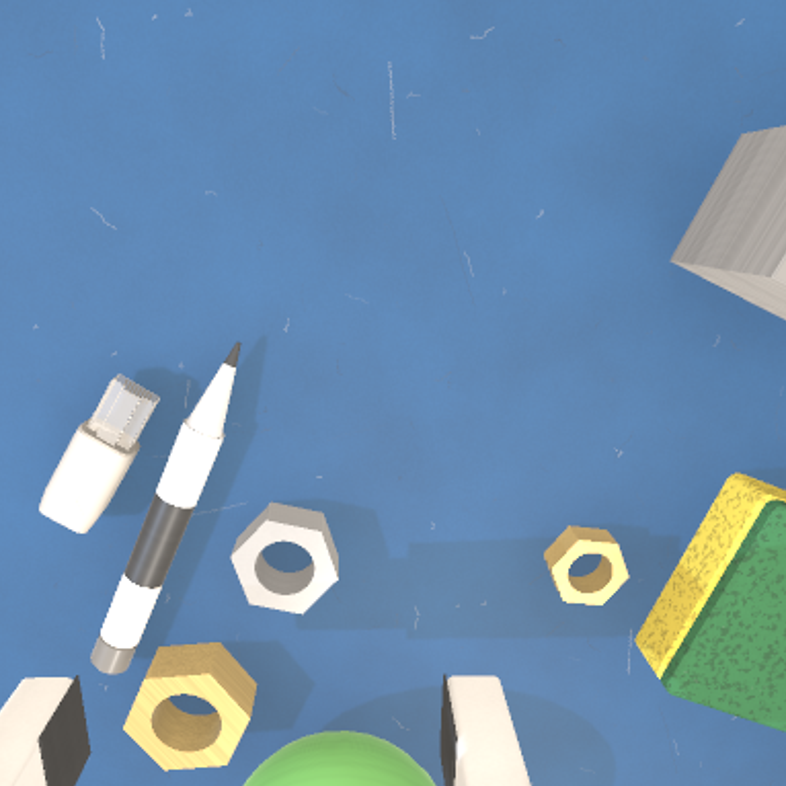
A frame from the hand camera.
What's the left/right, up/down, in/out move that gets the jaws onto the marker @ (165,522)? Give it in inches. Count right and down and forward as positive.
=> -1.2, -1.2, 1.7
Need to align with the plug @ (99,456): what's my horizontal and vertical correction? Give it in inches. Count right and down as positive.
=> -1.7, -1.9
How far must I push the gripper forward so the fingertips line up with the spot at pixel (315,226)? Give it in inches.
=> 2.1
